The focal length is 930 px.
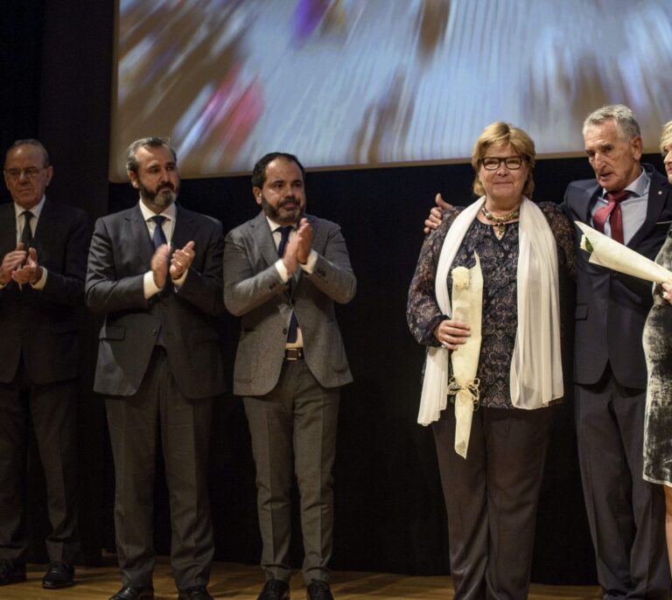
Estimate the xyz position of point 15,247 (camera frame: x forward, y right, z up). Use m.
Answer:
(4.02, -1.39, 0.23)

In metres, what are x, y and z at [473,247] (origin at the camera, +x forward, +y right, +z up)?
(3.14, 0.46, 0.18)

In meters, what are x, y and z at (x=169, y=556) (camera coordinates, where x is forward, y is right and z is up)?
(4.44, -0.80, -1.23)

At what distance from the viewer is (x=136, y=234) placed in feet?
11.9

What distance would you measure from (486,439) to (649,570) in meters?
0.68

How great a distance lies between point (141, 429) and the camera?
11.7ft

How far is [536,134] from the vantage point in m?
3.83

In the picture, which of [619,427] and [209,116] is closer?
[619,427]

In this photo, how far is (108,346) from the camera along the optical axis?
3.59m

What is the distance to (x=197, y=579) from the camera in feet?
11.6

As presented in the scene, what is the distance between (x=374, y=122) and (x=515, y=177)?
1133mm

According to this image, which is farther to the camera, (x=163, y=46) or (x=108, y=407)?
(x=163, y=46)

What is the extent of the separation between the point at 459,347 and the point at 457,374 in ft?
0.29

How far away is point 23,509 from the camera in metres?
4.03

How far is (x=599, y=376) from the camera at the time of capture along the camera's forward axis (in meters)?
3.14

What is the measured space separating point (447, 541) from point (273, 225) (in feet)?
5.20

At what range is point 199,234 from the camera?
368 cm

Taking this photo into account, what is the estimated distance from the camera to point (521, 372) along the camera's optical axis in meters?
2.97

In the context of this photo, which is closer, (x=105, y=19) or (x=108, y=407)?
(x=108, y=407)

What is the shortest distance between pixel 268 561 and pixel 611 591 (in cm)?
124

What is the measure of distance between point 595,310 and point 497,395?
19.1 inches
